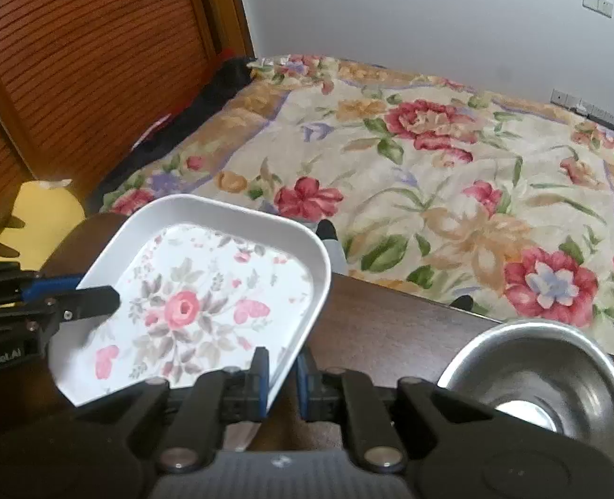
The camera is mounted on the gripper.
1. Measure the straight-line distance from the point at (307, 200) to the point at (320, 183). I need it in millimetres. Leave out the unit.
56
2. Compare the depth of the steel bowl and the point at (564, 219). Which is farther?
point at (564, 219)
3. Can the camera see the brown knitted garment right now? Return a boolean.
False
